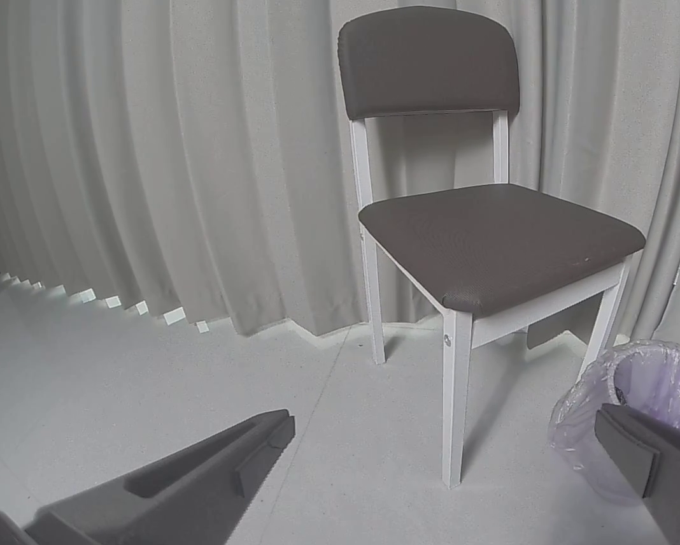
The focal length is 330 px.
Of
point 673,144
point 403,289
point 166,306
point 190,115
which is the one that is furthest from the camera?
point 166,306

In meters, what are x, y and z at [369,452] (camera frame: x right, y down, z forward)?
(0.045, 0.368, 0.638)

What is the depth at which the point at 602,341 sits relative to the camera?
1.567 feet

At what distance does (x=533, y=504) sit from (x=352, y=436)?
0.39 m

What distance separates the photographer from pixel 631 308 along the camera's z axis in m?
0.62

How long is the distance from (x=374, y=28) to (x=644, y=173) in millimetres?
613

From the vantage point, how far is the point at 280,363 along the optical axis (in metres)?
0.91

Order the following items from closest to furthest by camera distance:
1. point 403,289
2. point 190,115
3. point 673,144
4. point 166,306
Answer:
point 673,144 → point 190,115 → point 403,289 → point 166,306

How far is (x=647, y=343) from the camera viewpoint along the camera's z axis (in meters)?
0.41

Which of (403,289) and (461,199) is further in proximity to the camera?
(403,289)

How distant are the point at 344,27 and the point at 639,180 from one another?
0.66 metres

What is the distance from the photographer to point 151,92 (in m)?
0.74

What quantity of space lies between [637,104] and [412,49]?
0.47 m

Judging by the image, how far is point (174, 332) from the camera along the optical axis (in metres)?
1.10

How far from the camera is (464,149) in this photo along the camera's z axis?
0.72 meters

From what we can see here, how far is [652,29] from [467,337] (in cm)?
68.5

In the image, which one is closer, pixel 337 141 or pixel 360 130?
pixel 360 130

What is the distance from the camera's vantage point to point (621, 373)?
408 millimetres

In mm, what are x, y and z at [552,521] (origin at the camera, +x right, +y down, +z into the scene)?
(332, 448, 414)

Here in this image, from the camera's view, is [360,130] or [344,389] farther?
[344,389]

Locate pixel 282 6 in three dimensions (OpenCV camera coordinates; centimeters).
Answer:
(-15.0, -52.7, 56.3)

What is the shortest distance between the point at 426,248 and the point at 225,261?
2.133 ft

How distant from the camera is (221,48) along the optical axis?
674 millimetres
